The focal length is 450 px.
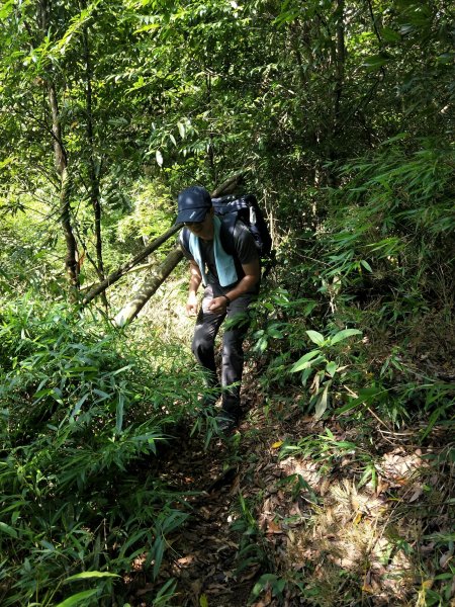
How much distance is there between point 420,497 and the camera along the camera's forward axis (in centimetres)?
233

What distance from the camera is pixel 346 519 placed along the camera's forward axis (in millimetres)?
2424

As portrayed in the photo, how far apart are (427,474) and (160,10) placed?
3.97m

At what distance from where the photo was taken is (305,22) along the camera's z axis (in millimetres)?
3877

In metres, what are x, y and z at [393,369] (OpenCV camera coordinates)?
(1.06, 0.42, 2.89)

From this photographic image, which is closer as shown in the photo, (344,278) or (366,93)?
(344,278)

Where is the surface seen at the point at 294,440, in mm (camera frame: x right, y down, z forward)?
(463, 944, 3111)

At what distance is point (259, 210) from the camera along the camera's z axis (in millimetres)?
3592

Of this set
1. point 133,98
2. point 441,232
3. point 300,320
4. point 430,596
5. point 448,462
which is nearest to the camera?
point 430,596

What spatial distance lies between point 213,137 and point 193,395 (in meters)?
2.49

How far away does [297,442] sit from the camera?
305 cm

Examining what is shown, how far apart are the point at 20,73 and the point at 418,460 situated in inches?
156

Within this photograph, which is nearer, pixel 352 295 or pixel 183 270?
pixel 352 295

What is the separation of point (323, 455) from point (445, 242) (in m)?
1.59

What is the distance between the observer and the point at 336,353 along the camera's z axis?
114 inches

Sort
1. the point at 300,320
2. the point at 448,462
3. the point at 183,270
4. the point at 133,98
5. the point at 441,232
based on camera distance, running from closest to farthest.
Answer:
1. the point at 448,462
2. the point at 441,232
3. the point at 300,320
4. the point at 133,98
5. the point at 183,270

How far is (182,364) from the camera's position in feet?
10.8

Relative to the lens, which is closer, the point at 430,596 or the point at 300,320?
the point at 430,596

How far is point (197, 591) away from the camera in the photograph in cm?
230

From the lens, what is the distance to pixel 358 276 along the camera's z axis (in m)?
3.52

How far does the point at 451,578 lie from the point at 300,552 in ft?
2.38

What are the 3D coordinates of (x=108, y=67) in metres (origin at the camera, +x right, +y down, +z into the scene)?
(-1.11, -2.21, 4.23)

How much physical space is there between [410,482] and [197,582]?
1.24m
